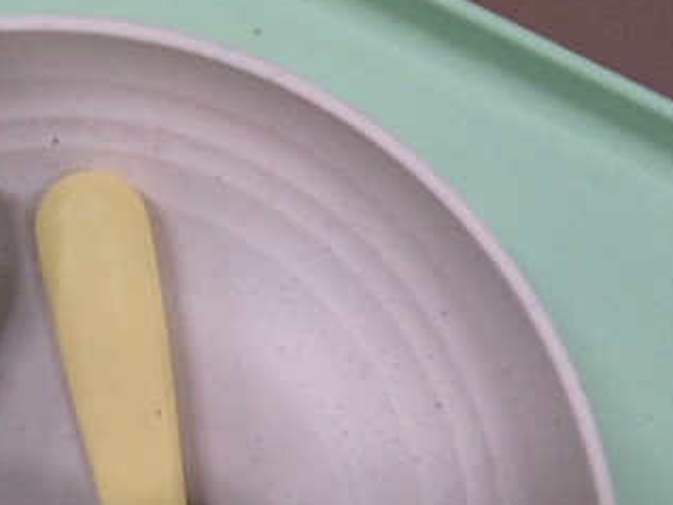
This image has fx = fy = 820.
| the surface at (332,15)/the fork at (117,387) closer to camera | fork at (117,387) |
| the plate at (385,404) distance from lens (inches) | 6.3 |
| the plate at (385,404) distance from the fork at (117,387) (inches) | 2.0 |
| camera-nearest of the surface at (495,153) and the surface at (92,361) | surface at (92,361) |
